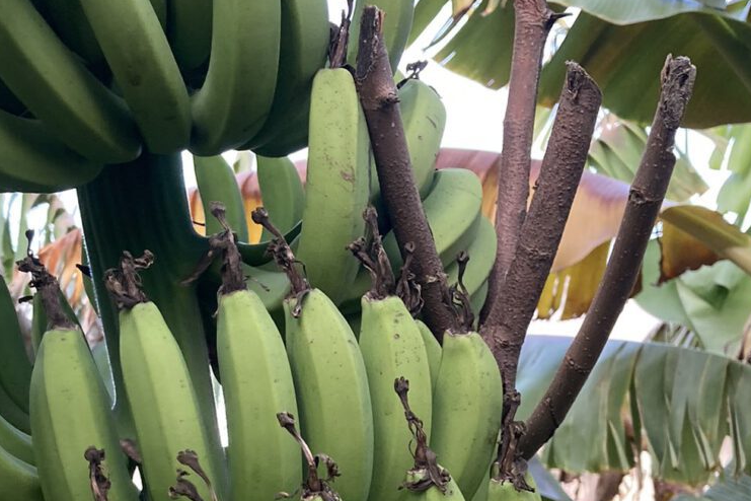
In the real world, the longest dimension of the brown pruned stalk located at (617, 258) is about 0.9 feet.
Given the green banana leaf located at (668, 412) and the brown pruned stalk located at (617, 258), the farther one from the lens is the green banana leaf.
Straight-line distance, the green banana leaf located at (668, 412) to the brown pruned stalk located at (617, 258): 4.5 feet.
